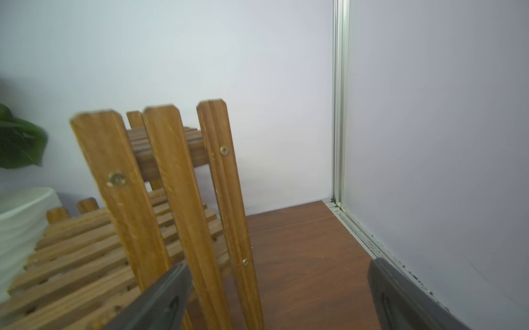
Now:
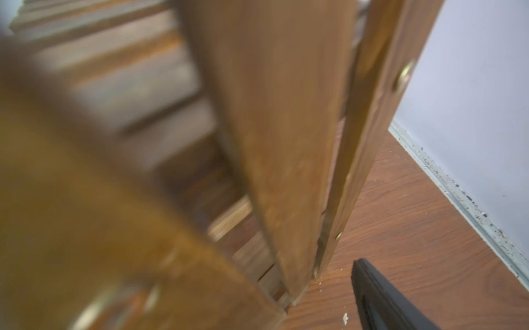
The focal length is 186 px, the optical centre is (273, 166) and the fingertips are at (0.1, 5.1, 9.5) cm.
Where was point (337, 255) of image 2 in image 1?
[280, 325]
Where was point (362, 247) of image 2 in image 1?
[304, 317]
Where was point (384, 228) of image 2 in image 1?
[326, 299]
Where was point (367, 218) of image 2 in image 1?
[312, 290]
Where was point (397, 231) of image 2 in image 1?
[338, 302]
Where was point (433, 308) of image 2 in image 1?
out of view
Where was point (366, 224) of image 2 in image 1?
[310, 296]
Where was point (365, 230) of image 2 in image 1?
[309, 301]
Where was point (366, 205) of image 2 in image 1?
[312, 278]
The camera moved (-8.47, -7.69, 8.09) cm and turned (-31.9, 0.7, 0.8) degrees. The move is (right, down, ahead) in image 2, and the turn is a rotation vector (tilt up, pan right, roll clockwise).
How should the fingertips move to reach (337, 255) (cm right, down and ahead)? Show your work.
Match in image 1: (280, 325)
Lens distortion: small
Corrected for the turn = (280, 325) rotated by (31.9, -0.7, -0.8) degrees = (277, 194)
Shift in y = 194 - 255 = -61 px
Pixels from centre = 194 - 166 = 28 px
Depth = (focal length · move down - pixels from centre · move ahead) / shift = (186 · (-7.69) - 28 · 8.09) / (-61) = (-1430.34 - 226.52) / (-61) = -1656.86 / (-61) = 27.2 cm
Right of the camera ≈ 9.4 cm
Down from the camera ≈ 12.2 cm
From the fingertips = (right, down, depth) - fingertips = (9.4, 12.2, 27.2) - (0.1, 5.1, 9.5) = (9.3, 7.1, 17.7) cm
Between the fingers? no
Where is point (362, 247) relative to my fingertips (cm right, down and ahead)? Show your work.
Match in image 1: (304, 317)
Lens distortion: small
Corrected for the turn = (304, 317) rotated by (31.9, -0.7, -0.8) degrees = (296, 189)
Shift in x = 296 - 362 = -66 px
Pixels from centre = 296 - 273 = 23 px
Depth = (focal length · move right - pixels from centre · move ahead) / shift = (186 · (-8.47) - 23 · 8.09) / (-66) = (-1575.42 - 186.07) / (-66) = -1761.49 / (-66) = 26.7 cm
Right of the camera ≈ 12.8 cm
Down from the camera ≈ 10.9 cm
From the fingertips = (right, down, depth) - fingertips = (12.8, 10.9, 26.7) - (0.1, 5.1, 9.5) = (12.7, 5.8, 17.2) cm
Between the fingers? no
